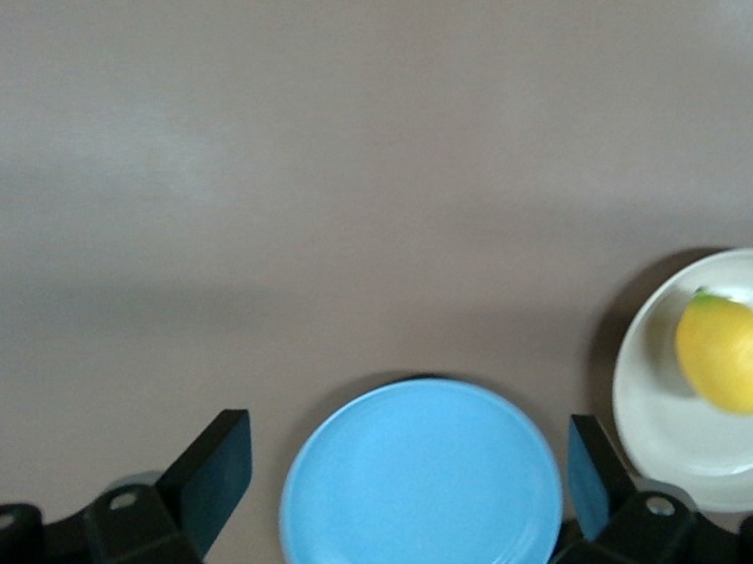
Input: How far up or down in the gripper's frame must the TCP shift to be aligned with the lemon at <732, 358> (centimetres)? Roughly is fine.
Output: The gripper should go 3 centimetres down.
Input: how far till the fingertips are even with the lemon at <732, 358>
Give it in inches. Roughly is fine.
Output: I'd say 7 inches.
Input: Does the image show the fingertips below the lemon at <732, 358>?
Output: Yes.
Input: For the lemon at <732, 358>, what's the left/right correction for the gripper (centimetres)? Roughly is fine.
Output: That's 20 centimetres to the right.
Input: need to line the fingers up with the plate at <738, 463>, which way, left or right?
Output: Right, I think.
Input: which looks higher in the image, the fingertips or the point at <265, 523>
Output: In the image, the fingertips appear higher than the point at <265, 523>.
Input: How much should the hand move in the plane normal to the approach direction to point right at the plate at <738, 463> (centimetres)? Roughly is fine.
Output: Go 24 centimetres to the right and 13 centimetres down.
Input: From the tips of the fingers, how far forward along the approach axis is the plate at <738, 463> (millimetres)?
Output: 236 millimetres along the approach axis.
